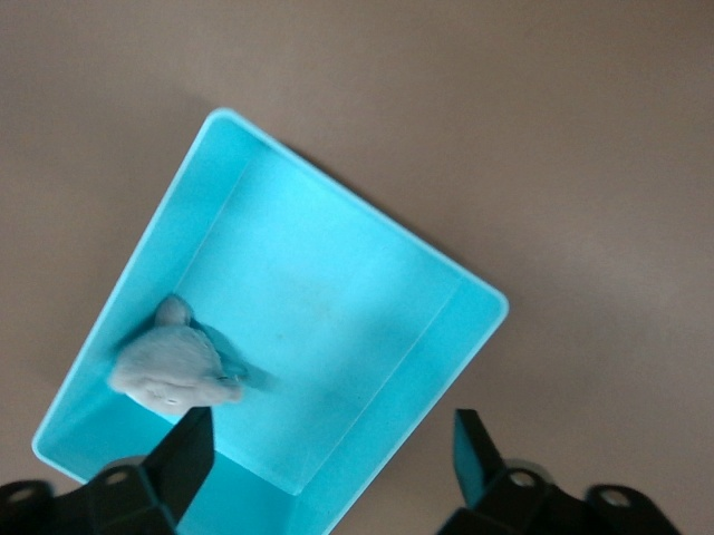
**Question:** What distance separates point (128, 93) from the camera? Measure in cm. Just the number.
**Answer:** 37.6

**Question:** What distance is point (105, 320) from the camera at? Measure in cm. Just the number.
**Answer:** 32.6

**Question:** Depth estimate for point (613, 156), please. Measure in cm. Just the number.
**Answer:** 36.9

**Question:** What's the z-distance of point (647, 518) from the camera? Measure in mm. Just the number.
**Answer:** 93

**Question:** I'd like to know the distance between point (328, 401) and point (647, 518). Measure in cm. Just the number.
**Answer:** 36.2

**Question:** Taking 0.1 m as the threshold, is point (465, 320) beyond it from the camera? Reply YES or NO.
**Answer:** YES.

